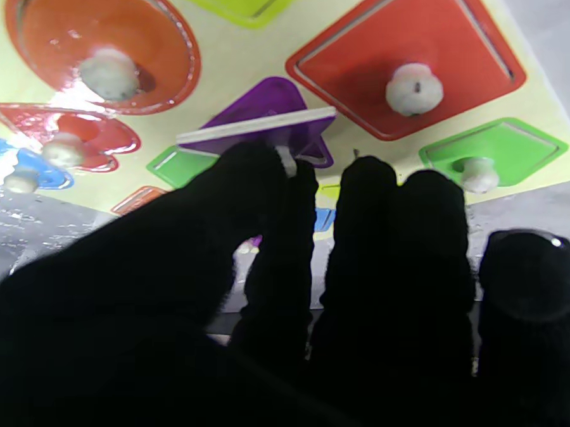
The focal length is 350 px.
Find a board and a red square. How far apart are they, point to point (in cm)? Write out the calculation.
Board: at (241, 54), depth ≈ 9.4 cm
Red square: at (406, 66), depth ≈ 9.1 cm
Difference across the image ≈ 4.4 cm
Depth difference = 9.4 - 9.1 = 0.3 cm
Straight-line distance = √(difference across the image² + depth difference²) = √(4.4² + 0.3²) = 4.4 cm
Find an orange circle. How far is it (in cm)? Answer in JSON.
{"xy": [102, 42], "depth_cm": 9.2}
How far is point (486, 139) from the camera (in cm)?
12.1
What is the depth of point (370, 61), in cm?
9.3
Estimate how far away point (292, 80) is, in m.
0.100
